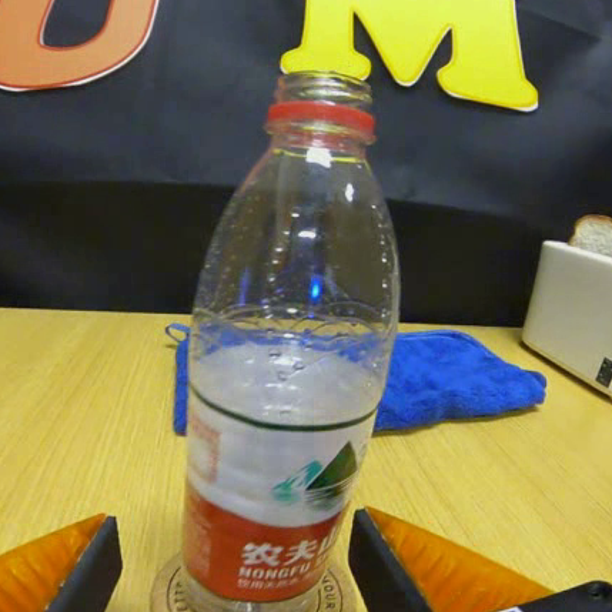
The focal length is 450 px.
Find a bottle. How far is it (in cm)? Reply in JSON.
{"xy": [293, 331], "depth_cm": 10.2}
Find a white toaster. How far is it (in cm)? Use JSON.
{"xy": [609, 317], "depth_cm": 35.0}
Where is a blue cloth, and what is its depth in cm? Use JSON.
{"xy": [451, 381], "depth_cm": 33.3}
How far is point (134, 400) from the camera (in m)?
0.34
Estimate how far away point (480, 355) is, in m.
0.38
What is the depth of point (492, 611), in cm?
7.5
